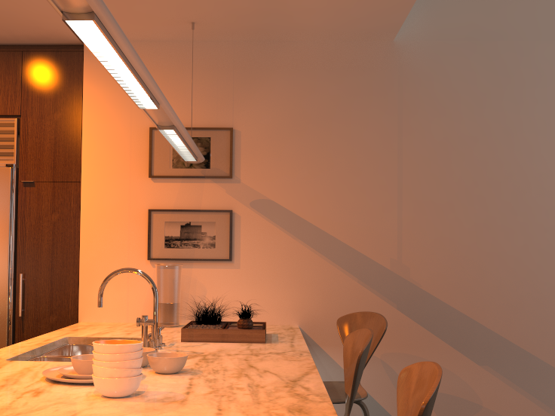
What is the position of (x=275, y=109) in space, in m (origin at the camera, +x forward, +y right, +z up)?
(3.97, -0.01, 0.58)

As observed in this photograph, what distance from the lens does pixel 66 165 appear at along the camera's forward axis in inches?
156

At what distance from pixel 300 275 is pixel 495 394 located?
4.28 ft

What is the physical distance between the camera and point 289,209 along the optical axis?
393 cm

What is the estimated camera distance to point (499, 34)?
403 centimetres

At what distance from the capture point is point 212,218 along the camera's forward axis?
3.90 metres

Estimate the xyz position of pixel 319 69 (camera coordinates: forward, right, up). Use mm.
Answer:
(3997, 244, 813)

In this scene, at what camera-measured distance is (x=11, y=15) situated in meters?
3.57

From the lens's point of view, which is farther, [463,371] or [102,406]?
[463,371]

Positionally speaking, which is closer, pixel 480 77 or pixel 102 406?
pixel 102 406

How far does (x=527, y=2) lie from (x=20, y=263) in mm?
3364

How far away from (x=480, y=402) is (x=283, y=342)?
4.83 ft

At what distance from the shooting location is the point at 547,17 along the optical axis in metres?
4.04

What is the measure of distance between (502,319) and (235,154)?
1.82m

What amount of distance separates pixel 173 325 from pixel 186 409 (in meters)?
2.02

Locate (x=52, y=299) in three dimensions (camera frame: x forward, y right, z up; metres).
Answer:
(3.91, -1.34, -0.55)

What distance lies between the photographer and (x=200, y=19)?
3658mm

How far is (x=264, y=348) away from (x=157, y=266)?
3.49ft

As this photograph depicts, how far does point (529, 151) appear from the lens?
13.0 feet

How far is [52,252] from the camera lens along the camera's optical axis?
12.9 ft
